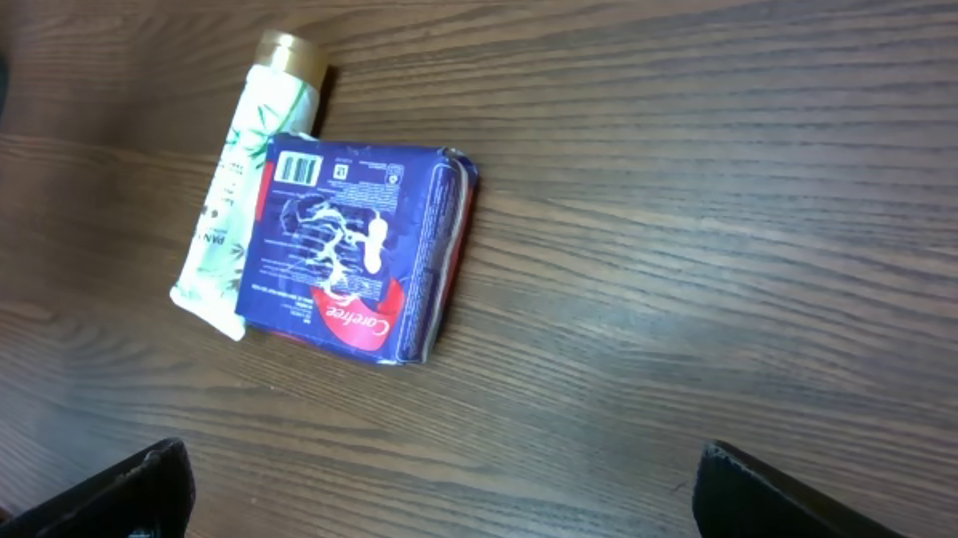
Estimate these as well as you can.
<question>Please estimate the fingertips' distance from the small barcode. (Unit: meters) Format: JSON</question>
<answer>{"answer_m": 0.251}</answer>
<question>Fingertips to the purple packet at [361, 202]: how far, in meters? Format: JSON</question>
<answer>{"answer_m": 0.214}</answer>
